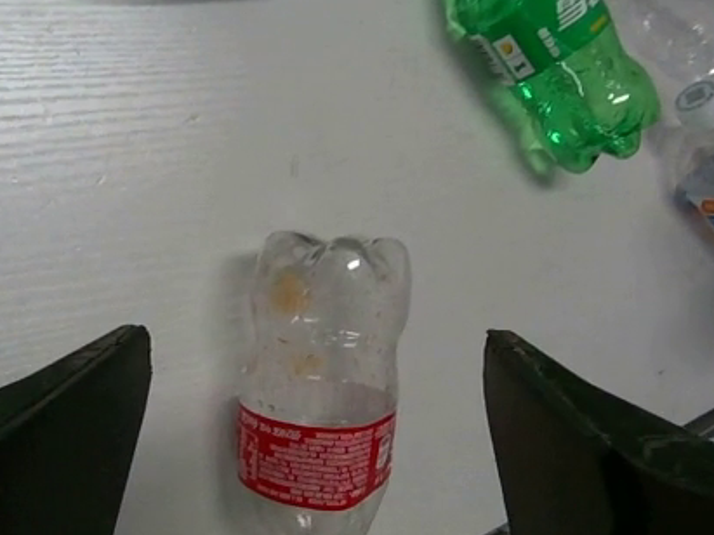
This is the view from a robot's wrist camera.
> Viewing this photo on a small screen that starts at the top and scrolls down, which of the white cap near (704,105) or the red-labelled bottle near (329,303) comes into view last?
A: the white cap
B: the red-labelled bottle
B
> Hauling the red-labelled bottle near (329,303) over to the green bottle near (530,7), which side of the red-labelled bottle near (329,303) is the trailing side, right or left?
A: left
B: right
A
> To pass between the green bottle near (530,7) and the red-labelled bottle near (329,303) without going around either, which side of the red-labelled bottle near (329,303) should the fingers skim past, right or left?
A: left
B: right
B
> For a time-of-flight sensor at the lens, would the white cap near (704,105) or the red-labelled bottle near (329,303) return its echo earlier? Pick the white cap near (704,105) or the red-labelled bottle near (329,303).
A: the white cap
B: the red-labelled bottle
B
